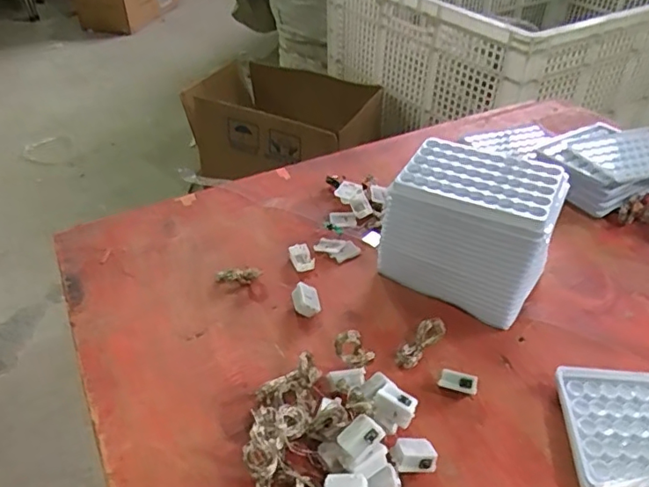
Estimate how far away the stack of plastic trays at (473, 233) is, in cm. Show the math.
Endpoints: (537, 160), (487, 325)
Physical size ≈ 15.1 cm
Apparent size = √((537 − 487)² + (325 − 160)²) = 172 px
Focal length ≈ 540 px
Depth = focal length × physical size ÷ apparent size = 540 × 15.1 ÷ 172 = 47.4 cm
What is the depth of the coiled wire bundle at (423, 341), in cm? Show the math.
Endpoints: (441, 319), (398, 366)
Physical size ≈ 5.1 cm
Apparent size = √((441 − 398)² + (366 − 319)²) = 64 px
Depth = focal length × physical size ÷ apparent size = 540 × 5.1 ÷ 64 = 43.0 cm
